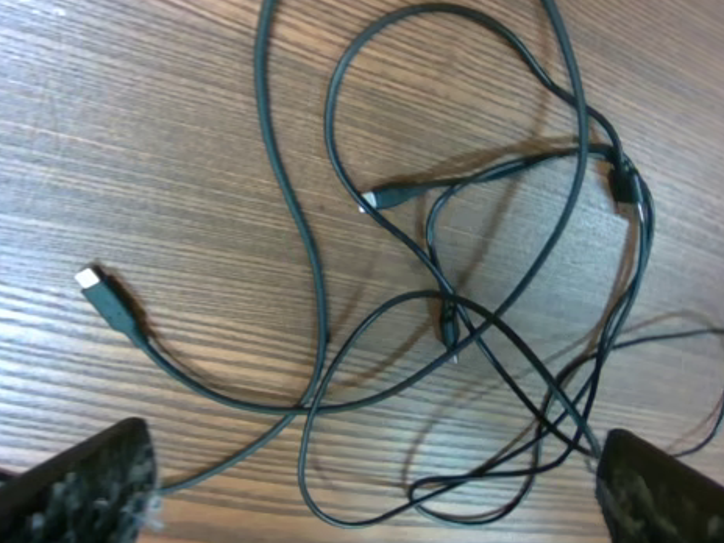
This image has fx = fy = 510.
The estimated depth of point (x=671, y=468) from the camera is 7.3 cm.
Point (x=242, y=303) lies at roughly 23.7 cm from the camera.
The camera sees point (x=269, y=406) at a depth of 26.0 cm.
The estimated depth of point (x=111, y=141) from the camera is 19.8 cm.
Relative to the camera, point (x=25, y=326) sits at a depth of 21.8 cm.
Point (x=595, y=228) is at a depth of 26.7 cm.
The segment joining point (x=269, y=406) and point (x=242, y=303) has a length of 6.0 cm.
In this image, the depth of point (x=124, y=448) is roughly 8.6 cm.
